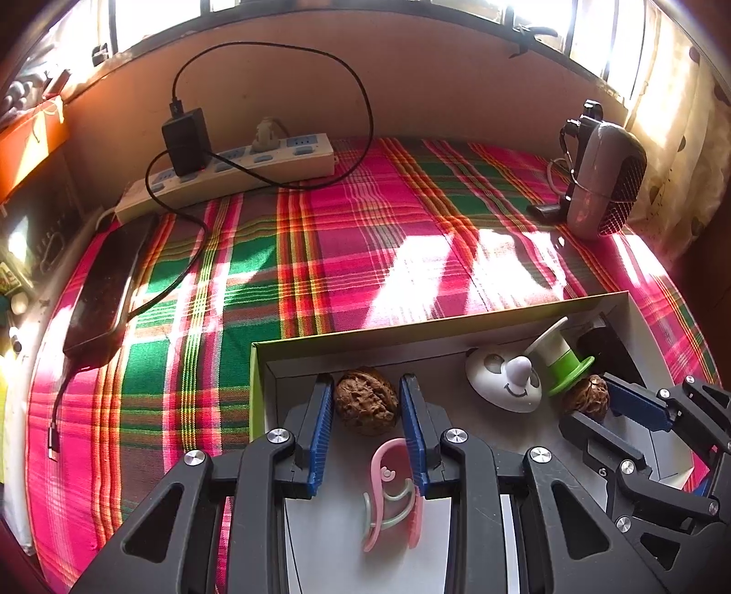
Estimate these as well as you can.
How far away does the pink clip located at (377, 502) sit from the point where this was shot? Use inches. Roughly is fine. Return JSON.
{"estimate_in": 3}

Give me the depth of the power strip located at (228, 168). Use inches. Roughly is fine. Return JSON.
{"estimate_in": 9}

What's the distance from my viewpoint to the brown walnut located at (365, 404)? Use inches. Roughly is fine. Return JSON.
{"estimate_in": 4}

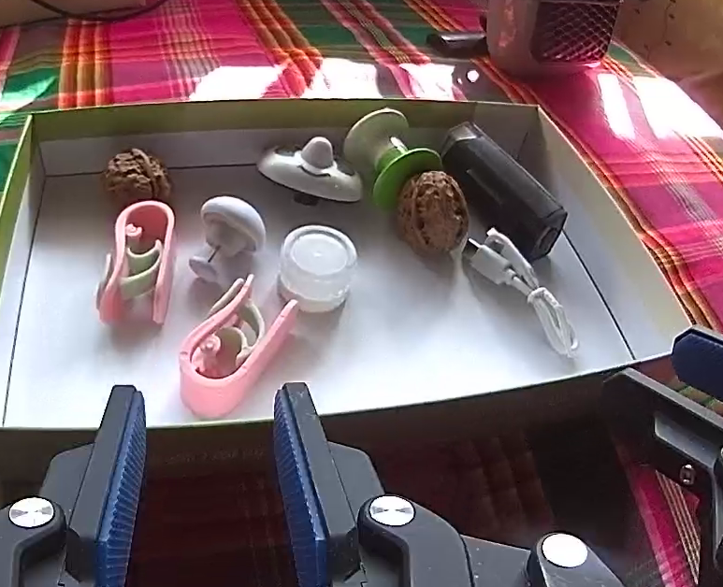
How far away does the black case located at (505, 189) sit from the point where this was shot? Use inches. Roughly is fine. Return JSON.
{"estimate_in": 9}

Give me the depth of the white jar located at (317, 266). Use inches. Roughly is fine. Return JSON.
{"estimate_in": 8}

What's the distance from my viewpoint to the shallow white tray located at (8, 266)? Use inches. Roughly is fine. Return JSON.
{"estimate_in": 7}

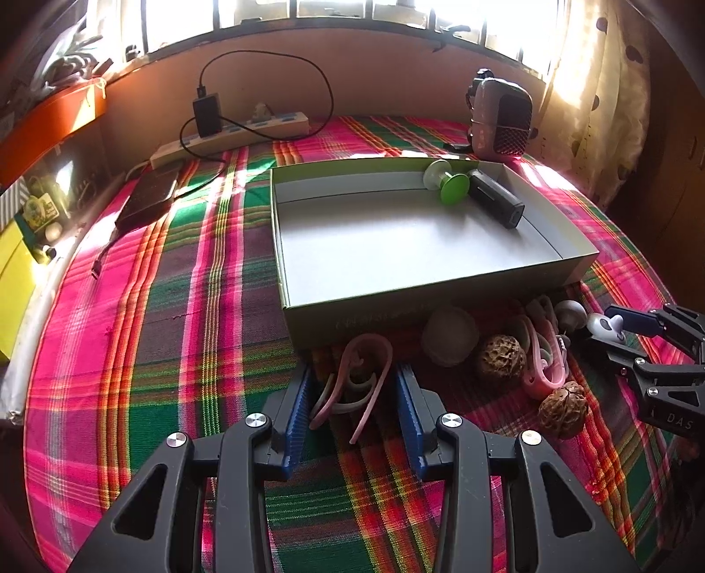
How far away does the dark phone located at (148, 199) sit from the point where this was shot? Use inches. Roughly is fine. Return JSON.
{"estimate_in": 9}

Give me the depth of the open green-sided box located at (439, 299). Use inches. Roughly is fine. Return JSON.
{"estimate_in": 5}

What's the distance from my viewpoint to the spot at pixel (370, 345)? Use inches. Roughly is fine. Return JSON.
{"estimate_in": 5}

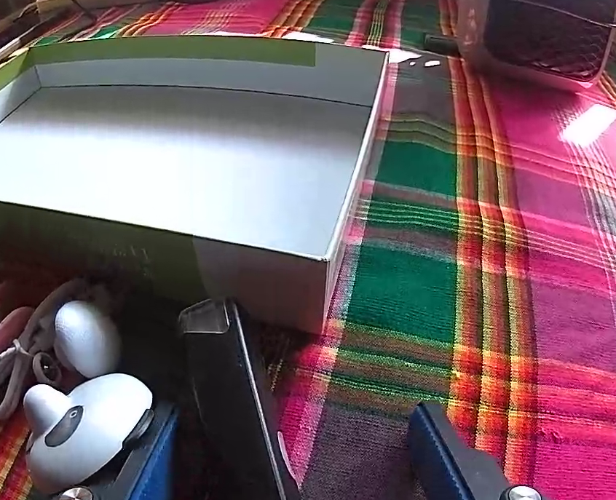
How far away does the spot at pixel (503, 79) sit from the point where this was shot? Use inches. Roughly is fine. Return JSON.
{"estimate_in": 11}

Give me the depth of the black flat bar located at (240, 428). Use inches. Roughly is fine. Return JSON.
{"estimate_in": 4}

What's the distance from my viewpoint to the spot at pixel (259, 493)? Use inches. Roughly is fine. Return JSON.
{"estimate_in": 3}

